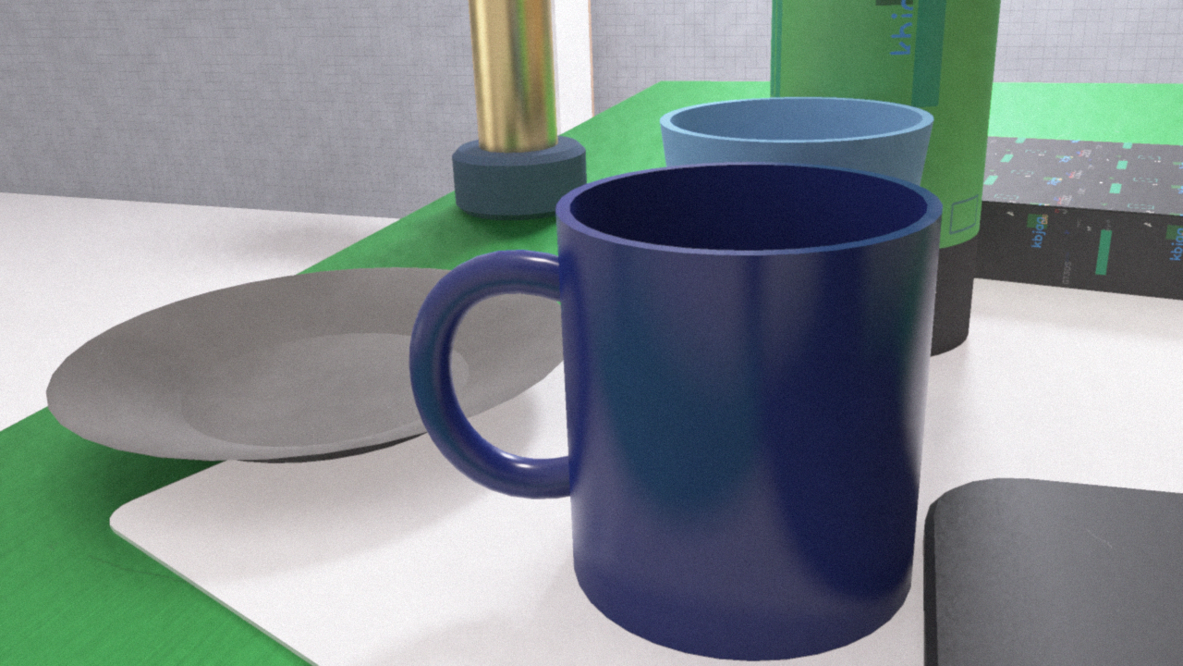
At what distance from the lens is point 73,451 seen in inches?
13.05

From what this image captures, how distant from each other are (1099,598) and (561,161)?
403mm

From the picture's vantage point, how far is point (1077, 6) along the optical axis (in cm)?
257.1

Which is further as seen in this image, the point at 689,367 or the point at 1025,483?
the point at 1025,483

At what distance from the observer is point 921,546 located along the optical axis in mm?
261

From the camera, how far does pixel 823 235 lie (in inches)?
10.34

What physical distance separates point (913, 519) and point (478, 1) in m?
0.411

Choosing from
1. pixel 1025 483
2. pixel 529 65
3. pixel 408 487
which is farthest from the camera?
pixel 529 65

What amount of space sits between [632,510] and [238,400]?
0.596 ft

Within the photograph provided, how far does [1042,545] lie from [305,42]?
3.451 m

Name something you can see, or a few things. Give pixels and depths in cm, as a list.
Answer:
- plate [293, 368]: 37.5 cm

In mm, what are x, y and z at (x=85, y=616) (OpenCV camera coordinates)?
(-120, 67, 249)

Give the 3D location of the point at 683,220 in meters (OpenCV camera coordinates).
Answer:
(0.023, -0.029, 0.268)

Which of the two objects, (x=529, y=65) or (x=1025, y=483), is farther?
(x=529, y=65)

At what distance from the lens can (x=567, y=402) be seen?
0.237 m

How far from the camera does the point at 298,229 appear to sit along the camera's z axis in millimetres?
3403

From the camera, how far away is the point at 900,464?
0.721ft

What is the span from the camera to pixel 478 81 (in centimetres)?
57.7
